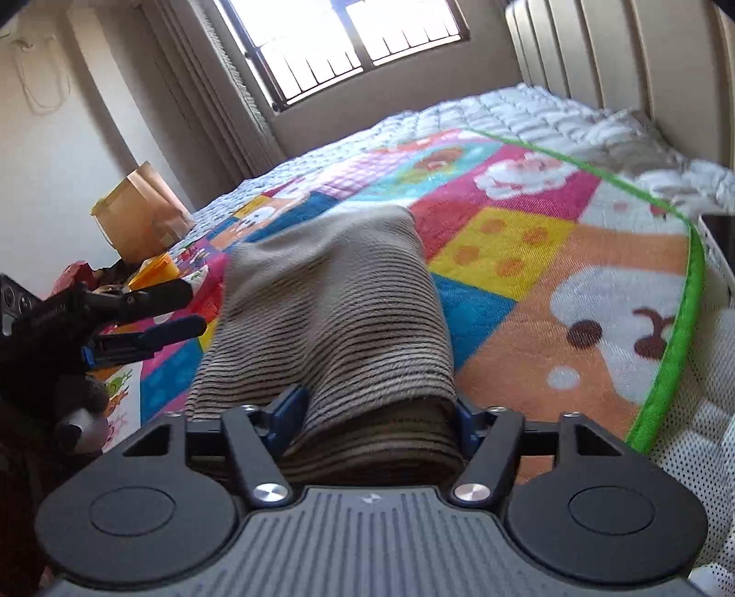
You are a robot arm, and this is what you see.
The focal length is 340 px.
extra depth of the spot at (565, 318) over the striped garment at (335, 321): 4cm
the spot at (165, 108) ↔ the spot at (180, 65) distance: 34cm
